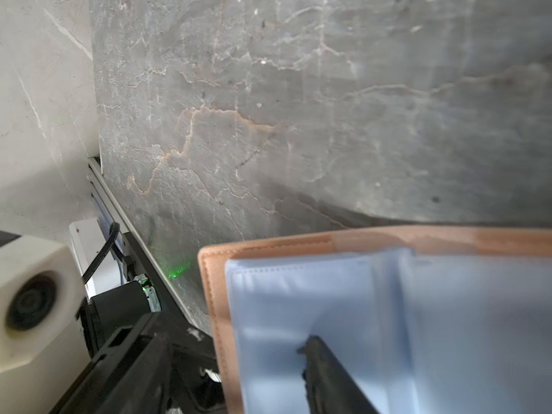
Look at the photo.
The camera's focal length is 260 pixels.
Query: Distance of the spot at pixel (x=312, y=399) from the lens?
[a] 12 mm [b] 46 mm [c] 24 mm [d] 90 mm
Result: d
Query: More than 100 mm between the camera and the spot at pixel (x=183, y=287)?
[a] No [b] Yes
Result: b
Query: Camera distance of the spot at pixel (x=293, y=310)?
[a] 151 mm [b] 68 mm [c] 102 mm [d] 46 mm
Result: c
Query: Need depth of the spot at pixel (x=326, y=28) from the camera.
[a] 103 mm [b] 67 mm
Result: a
Query: How far does the spot at pixel (x=260, y=16) lie from the point of view of this shot?
[a] 122 mm [b] 475 mm [c] 241 mm
Result: a
Query: From where this photo was taken, how far away is the spot at pixel (x=204, y=390)?
[a] 145 mm [b] 69 mm
Result: a
